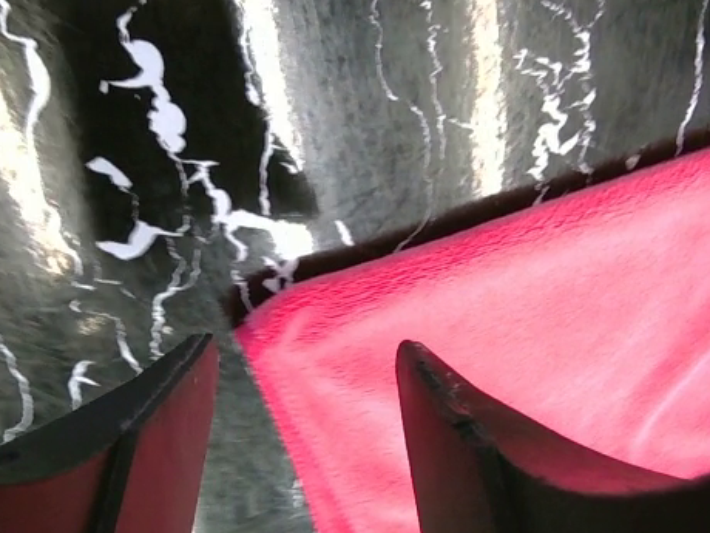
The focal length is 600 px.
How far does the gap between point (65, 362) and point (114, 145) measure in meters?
0.07

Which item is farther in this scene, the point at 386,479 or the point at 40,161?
the point at 386,479

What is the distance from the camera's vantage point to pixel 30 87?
5.36 inches

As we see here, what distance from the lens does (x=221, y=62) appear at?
149 millimetres

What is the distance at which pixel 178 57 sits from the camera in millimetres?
144

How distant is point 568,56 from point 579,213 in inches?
2.03

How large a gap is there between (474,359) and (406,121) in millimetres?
93

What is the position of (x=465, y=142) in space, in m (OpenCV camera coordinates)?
(0.033, -0.037, 0.183)

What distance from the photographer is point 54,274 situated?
0.521 ft

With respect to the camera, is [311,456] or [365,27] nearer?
[365,27]

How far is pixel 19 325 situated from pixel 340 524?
0.15 meters

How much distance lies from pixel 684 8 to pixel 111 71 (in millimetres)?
166

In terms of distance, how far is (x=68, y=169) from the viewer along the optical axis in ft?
0.48

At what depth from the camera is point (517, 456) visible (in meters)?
0.08

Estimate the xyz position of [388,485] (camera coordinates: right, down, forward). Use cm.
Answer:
(1.3, 8.7, 23.7)

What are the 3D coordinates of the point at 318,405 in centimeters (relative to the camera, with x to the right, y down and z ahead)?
(-1.3, 4.8, 20.6)

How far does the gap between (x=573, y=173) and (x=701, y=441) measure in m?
0.17

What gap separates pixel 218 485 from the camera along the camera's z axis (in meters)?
0.22

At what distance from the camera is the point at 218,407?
0.20m

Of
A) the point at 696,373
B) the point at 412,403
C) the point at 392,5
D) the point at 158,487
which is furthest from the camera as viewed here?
the point at 696,373

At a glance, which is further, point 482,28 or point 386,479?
point 386,479

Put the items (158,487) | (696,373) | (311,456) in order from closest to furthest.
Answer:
(158,487)
(311,456)
(696,373)

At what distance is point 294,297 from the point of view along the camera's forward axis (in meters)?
0.18
